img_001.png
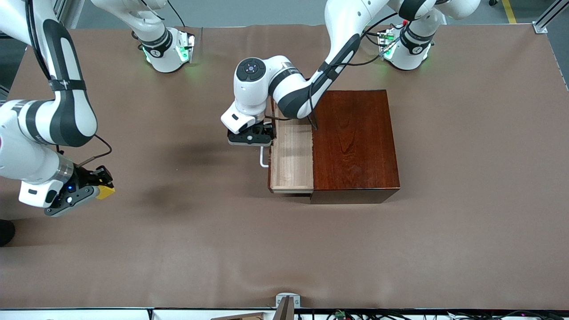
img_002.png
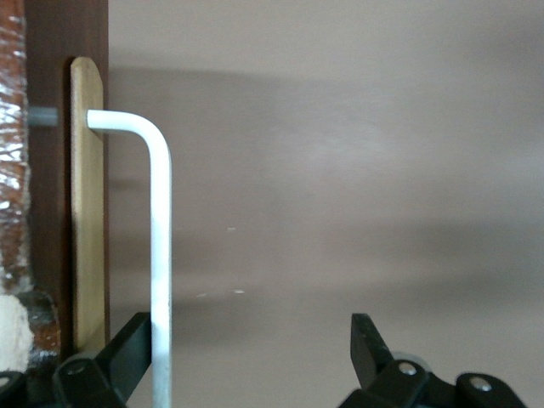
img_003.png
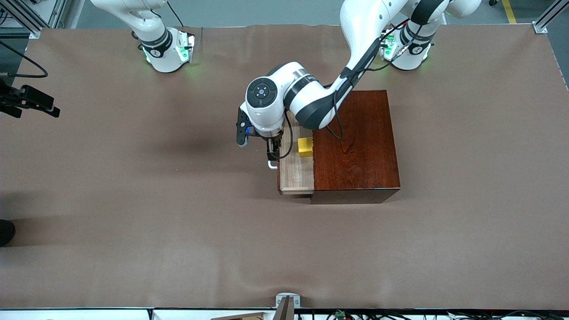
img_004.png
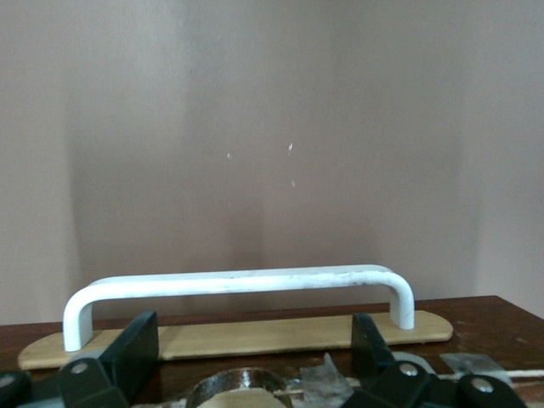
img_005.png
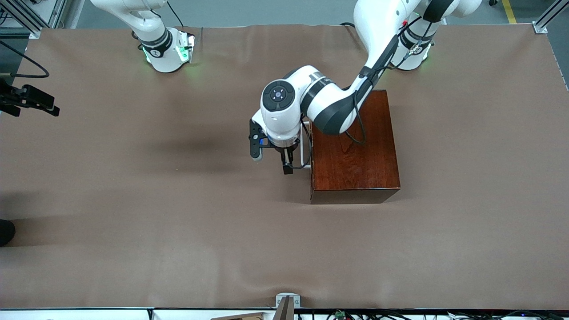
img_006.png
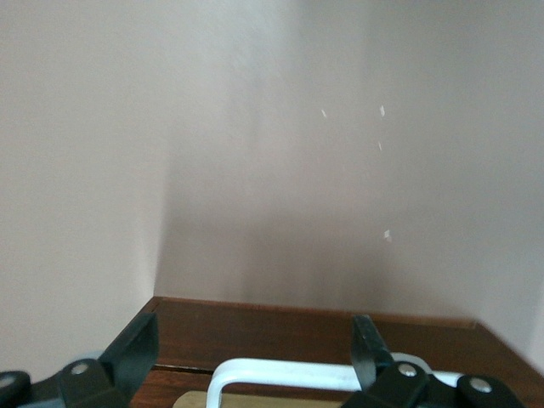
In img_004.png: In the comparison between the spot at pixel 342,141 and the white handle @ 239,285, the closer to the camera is the white handle @ 239,285.
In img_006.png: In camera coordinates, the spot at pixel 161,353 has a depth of 25.3 cm.
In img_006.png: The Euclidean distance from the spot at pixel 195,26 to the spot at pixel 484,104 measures 28.3 cm.
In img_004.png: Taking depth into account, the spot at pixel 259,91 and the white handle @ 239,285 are 18.0 cm apart.
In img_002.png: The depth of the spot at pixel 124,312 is 27.7 cm.
